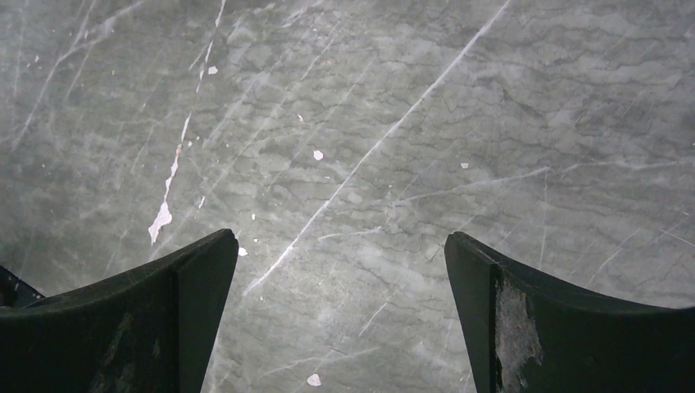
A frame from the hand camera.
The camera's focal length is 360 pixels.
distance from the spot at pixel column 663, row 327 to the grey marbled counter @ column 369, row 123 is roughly 20.5 centimeters
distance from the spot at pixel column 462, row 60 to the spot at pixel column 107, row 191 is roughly 31.0 centimeters
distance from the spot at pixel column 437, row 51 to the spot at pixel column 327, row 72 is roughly 7.4 centimeters
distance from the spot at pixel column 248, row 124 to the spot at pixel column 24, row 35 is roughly 27.2 centimeters
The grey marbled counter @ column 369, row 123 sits 23.7 centimeters from the camera.
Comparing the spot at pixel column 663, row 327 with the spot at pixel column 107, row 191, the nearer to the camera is the spot at pixel column 663, row 327.
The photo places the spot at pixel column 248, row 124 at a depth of 26.5 centimeters.
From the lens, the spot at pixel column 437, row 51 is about 22.2 centimeters away.
